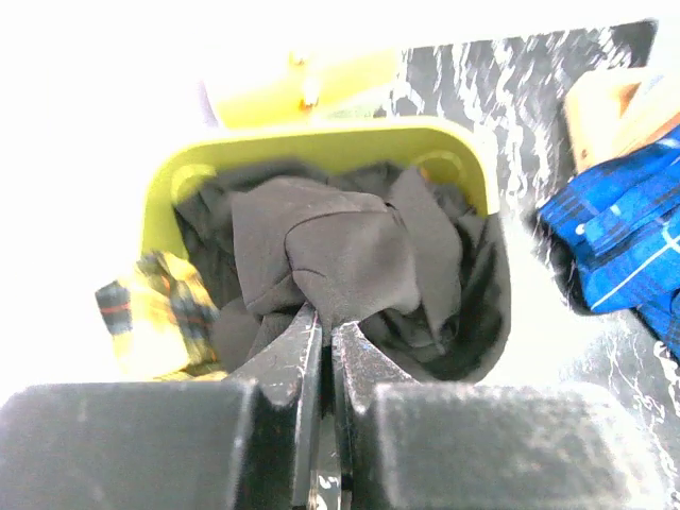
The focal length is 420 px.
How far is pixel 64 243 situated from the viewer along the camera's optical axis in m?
0.501

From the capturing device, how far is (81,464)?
0.099ft

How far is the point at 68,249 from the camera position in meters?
0.499

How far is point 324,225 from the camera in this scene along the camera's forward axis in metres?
0.160

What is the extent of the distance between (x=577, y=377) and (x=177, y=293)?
1.644ft

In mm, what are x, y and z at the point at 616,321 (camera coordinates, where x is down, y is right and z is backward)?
(83, 369, -535)

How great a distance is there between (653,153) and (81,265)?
691mm

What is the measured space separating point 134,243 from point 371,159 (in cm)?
28.8

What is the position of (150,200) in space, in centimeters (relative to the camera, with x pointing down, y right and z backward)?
(-6.4, -20.1, -45.8)

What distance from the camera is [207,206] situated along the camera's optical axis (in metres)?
0.517

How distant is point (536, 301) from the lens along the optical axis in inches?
21.66

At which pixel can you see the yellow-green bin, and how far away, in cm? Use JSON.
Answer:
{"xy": [319, 138], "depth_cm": 46.5}

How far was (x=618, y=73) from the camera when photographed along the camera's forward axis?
55.9 cm

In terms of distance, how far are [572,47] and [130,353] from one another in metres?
0.738

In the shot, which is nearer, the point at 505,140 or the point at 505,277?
the point at 505,277

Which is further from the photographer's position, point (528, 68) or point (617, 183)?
point (528, 68)

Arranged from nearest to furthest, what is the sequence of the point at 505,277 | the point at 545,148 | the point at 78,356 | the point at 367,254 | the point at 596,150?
the point at 367,254 → the point at 505,277 → the point at 78,356 → the point at 596,150 → the point at 545,148

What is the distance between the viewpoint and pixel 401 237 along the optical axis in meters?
0.161
